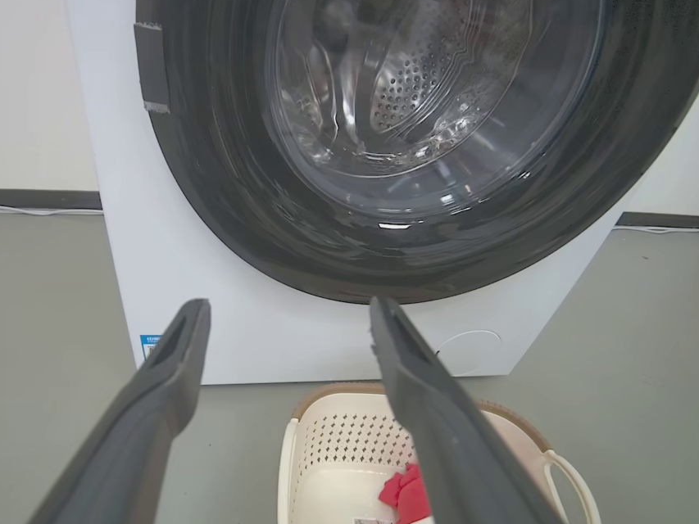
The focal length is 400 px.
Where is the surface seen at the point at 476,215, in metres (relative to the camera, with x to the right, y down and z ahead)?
(0.131, -0.049, 0.434)

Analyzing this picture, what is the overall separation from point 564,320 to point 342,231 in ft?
2.123

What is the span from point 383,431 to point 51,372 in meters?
0.510

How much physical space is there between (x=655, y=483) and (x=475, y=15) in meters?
0.690

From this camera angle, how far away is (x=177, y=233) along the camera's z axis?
398mm

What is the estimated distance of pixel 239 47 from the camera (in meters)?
0.299

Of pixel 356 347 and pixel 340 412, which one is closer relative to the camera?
pixel 340 412

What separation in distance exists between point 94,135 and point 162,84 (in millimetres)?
91

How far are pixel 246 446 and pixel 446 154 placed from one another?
45.8 cm

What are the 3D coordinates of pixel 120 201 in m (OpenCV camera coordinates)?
(-0.224, -0.060, 0.361)

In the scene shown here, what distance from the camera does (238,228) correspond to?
382 millimetres

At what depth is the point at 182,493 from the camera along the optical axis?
47.9 cm

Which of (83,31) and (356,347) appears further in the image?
(356,347)

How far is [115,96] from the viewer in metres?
0.301

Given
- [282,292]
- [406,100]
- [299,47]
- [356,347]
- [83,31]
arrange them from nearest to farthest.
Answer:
[83,31] < [299,47] < [406,100] < [282,292] < [356,347]

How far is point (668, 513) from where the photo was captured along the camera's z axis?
1.941 feet

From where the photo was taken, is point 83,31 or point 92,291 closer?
point 83,31

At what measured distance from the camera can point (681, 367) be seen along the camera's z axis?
0.824m

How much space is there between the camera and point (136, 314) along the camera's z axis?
459 mm

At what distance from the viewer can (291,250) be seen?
0.414 m

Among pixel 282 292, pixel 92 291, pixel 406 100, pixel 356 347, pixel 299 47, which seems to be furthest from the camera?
pixel 92 291

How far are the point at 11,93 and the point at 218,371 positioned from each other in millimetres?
792

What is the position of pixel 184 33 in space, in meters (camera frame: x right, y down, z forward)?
(-0.120, -0.168, 0.270)
